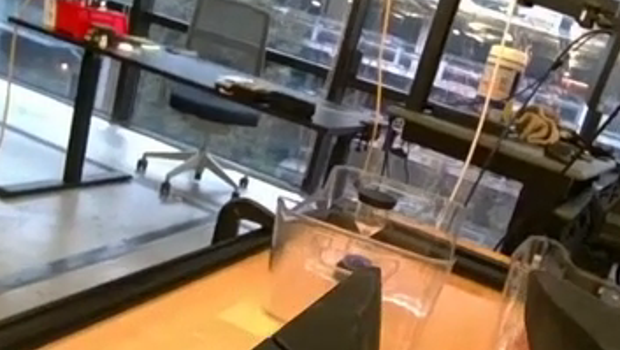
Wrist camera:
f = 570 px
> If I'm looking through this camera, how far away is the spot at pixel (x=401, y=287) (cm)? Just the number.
48.5
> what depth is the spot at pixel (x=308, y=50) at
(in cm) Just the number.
372.0
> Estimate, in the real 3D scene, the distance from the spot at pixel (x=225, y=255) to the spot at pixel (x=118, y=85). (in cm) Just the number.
400.5
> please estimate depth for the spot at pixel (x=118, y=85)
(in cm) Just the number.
434.7
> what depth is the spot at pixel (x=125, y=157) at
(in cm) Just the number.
375.3
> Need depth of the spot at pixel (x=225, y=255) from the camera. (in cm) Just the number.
61.4
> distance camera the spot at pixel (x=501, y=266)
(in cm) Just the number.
78.1
